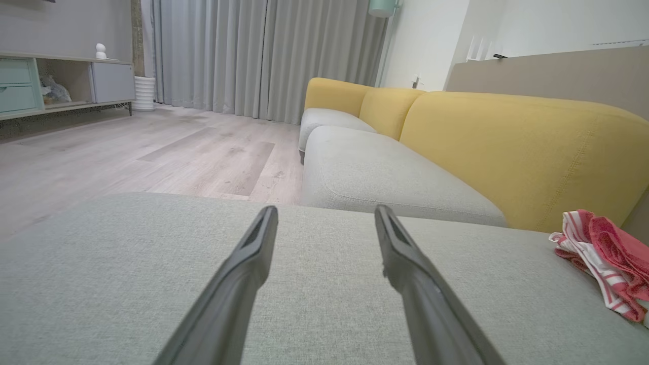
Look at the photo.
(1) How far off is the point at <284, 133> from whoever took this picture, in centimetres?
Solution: Estimated at 290 centimetres.
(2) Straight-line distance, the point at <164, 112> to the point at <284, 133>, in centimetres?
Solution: It comes to 142 centimetres.
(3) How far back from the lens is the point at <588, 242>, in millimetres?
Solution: 354 millimetres from the camera.
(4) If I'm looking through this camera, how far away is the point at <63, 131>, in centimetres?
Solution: Approximately 166 centimetres.
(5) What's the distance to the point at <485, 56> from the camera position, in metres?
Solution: 1.66 metres, roughly.
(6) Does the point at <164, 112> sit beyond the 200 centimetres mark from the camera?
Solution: yes
